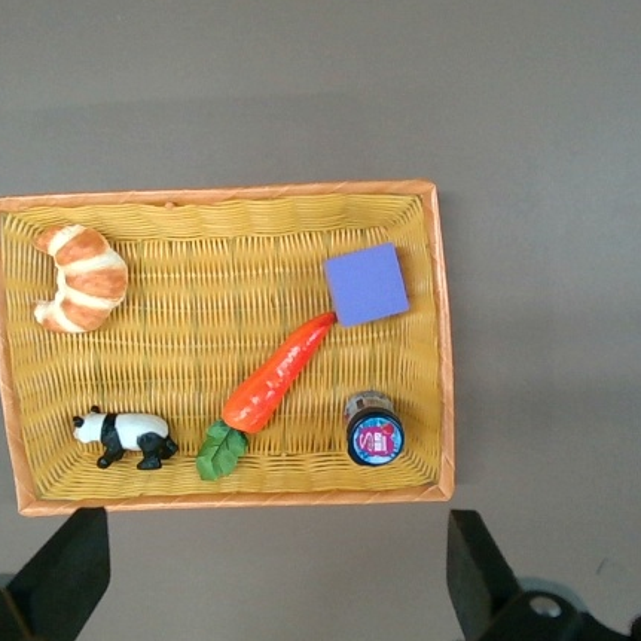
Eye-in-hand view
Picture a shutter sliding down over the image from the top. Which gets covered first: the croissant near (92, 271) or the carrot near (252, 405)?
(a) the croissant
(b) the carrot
(a)
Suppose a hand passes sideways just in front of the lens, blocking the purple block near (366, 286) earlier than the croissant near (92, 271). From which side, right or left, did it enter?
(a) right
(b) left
(a)
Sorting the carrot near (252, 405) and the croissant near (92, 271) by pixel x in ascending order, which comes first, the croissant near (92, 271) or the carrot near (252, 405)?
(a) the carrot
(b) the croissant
(b)
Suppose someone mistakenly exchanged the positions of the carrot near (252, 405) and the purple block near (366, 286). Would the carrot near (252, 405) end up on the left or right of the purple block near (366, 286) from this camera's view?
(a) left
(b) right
(b)
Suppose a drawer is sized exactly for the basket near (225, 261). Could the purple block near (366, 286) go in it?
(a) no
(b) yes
(b)
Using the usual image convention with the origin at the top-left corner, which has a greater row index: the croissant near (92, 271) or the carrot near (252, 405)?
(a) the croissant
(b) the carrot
(b)
